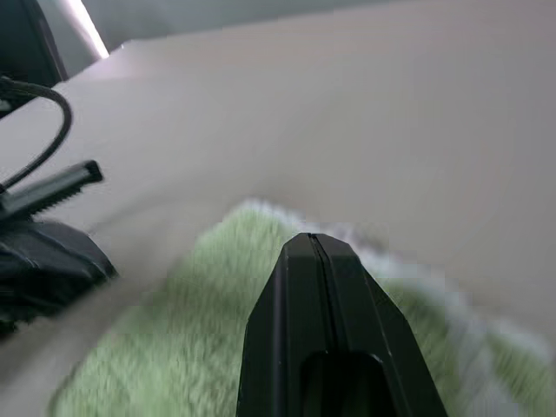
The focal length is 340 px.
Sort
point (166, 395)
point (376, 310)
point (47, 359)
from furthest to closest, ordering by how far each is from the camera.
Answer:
point (47, 359)
point (166, 395)
point (376, 310)

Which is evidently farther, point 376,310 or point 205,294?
point 205,294

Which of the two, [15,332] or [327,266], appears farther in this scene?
[15,332]

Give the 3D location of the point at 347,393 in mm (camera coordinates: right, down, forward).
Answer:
(13, 33, 60)

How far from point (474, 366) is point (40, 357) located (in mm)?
183

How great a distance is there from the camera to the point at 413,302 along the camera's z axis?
103mm

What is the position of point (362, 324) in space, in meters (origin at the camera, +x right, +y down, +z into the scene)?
(0.016, 0.021, 0.061)

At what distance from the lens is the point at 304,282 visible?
6.8 cm

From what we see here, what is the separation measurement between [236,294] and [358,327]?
74 mm

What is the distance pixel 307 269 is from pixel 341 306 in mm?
11

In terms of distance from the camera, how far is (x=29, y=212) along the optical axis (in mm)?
140

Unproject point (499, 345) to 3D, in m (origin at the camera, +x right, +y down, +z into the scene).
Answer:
(0.063, 0.038, 0.095)

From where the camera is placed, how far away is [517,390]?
88 millimetres

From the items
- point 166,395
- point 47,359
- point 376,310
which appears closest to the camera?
point 376,310

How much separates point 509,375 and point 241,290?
0.279 ft

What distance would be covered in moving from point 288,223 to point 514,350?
0.088 metres

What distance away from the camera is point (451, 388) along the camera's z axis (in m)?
0.087

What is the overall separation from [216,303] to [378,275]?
0.060 m

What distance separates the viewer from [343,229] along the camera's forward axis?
15.9 centimetres

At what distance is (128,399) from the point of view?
0.121 meters

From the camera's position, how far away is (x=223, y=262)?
14.2 cm

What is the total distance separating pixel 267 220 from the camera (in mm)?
153

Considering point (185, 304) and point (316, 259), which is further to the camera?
point (185, 304)
